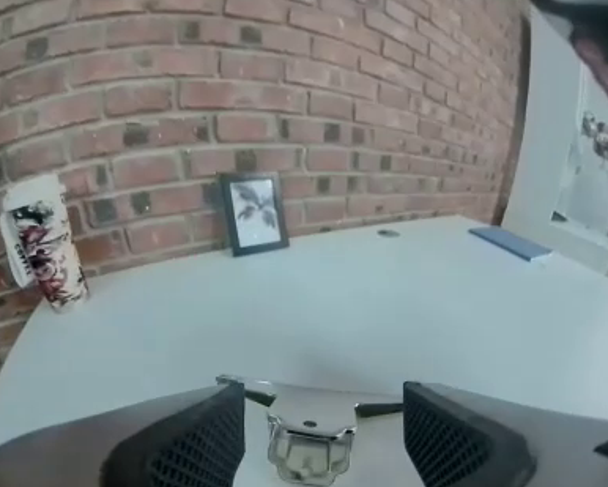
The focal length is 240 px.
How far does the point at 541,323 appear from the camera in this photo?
24.1 cm

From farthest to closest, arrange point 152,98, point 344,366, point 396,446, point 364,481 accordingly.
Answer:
1. point 152,98
2. point 344,366
3. point 396,446
4. point 364,481

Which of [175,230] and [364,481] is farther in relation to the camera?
[175,230]

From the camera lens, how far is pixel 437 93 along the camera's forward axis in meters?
0.602

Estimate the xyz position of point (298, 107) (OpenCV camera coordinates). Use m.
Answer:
(-0.014, -0.268, 0.446)

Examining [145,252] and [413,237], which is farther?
[413,237]

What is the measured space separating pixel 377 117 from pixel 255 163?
0.321 m

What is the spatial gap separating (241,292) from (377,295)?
19.3 centimetres

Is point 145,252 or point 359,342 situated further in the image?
point 145,252

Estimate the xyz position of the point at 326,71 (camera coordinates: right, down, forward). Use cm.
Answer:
(4.1, -35.6, 44.2)

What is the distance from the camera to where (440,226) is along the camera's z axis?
0.657 m

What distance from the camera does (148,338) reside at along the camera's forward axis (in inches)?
9.29

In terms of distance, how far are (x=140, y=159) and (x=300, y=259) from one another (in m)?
0.319

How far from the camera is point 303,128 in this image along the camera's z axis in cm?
46.6

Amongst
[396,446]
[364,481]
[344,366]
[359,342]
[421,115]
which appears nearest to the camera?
[364,481]

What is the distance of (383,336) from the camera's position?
0.246 meters

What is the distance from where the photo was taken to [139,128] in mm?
332

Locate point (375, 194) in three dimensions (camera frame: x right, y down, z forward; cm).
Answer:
(19.0, -13.4, 61.9)

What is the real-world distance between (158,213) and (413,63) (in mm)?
700

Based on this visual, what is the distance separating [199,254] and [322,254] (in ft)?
0.778

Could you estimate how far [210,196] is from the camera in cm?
42.6

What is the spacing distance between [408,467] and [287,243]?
0.402 metres

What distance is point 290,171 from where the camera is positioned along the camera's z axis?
1.595 feet
